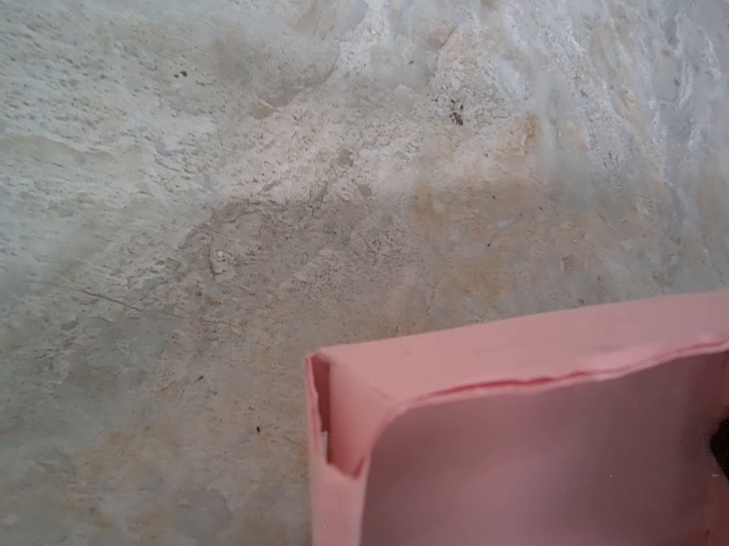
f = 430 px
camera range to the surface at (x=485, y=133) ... 8.2 inches
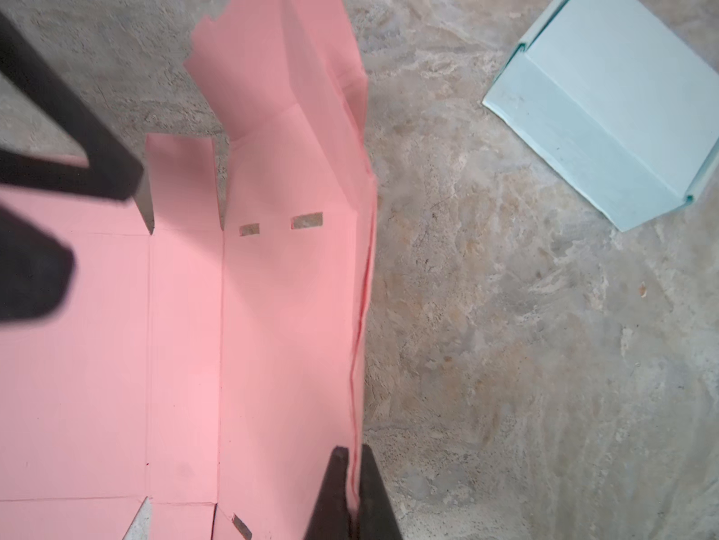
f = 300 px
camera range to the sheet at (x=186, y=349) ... 6.5 inches
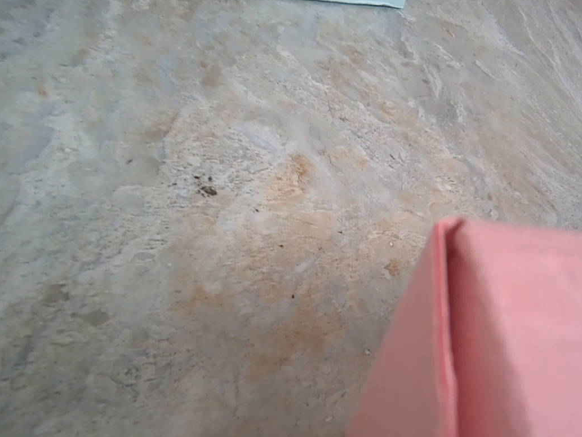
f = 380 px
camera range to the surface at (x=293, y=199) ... 6.9 inches
